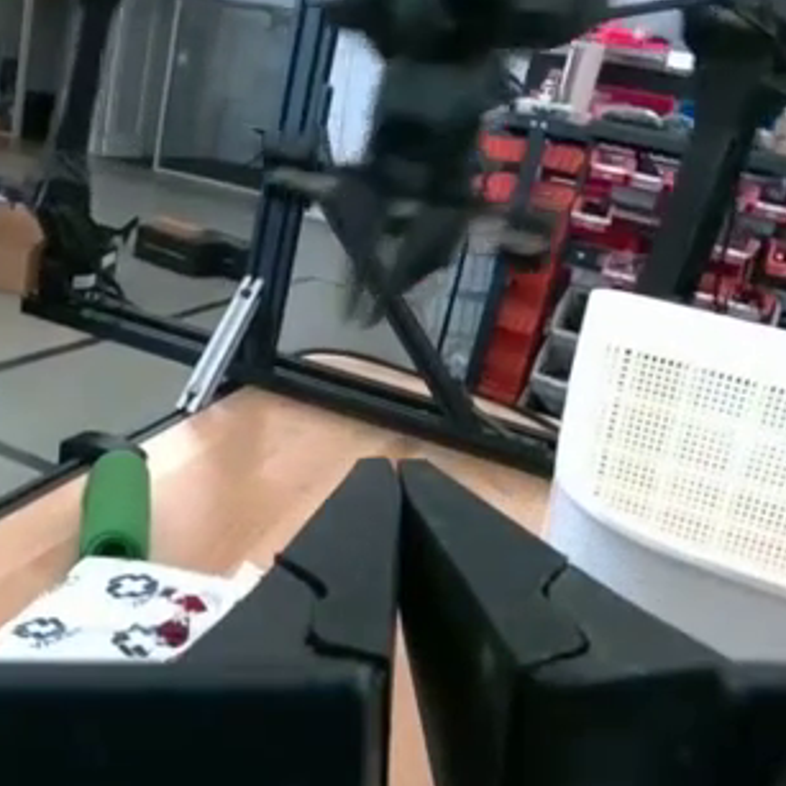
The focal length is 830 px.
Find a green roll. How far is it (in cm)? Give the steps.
Pixel: (113, 536)
Opposite edges: (83, 505), (149, 505)
Size in the image = 149 − 83 = 66 px
Actual size ≈ 3.9 cm
Depth = focal length × actual size / size in the image = 830 × 3.9 / 66 = 49.0 cm
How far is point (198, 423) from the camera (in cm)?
70.7
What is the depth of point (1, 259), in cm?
371.0
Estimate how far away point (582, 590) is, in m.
0.069
